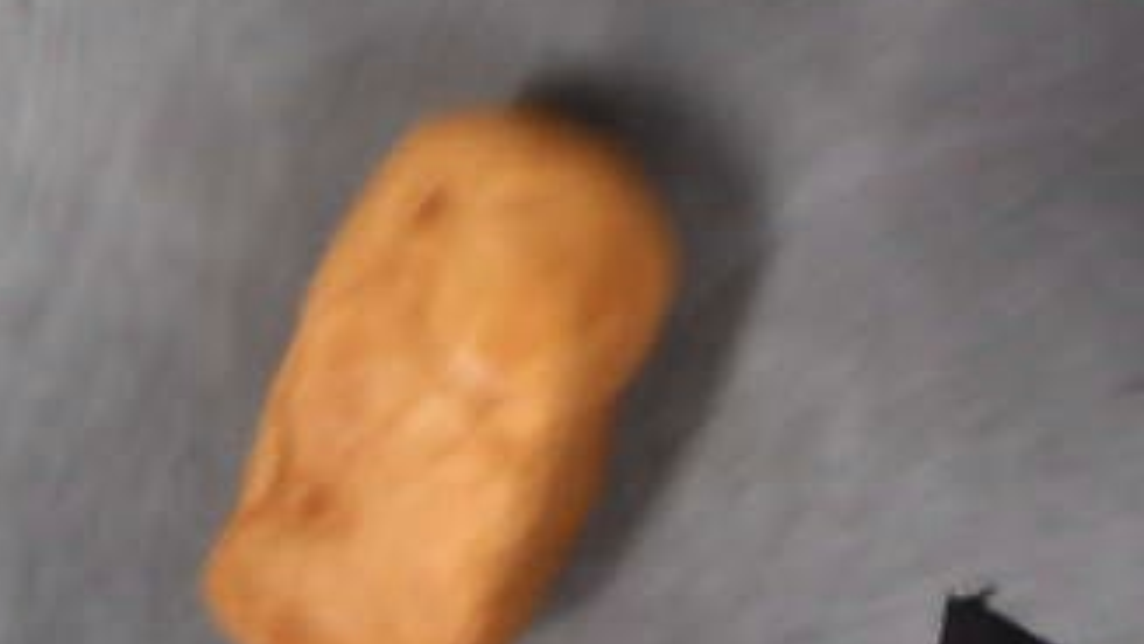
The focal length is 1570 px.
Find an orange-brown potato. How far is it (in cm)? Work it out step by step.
Pixel: (491, 288)
Opposite edges: (293, 349), (603, 468)
Size in pixels = sqrt((603 - 293)**2 + (468 - 349)**2) = 332 px
Physical size ~ 4.9 cm
Depth = focal length * physical size / size in pixels = 1570 * 4.9 / 332 = 23.2 cm
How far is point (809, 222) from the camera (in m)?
0.239
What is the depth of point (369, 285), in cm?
21.9
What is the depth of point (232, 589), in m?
0.231
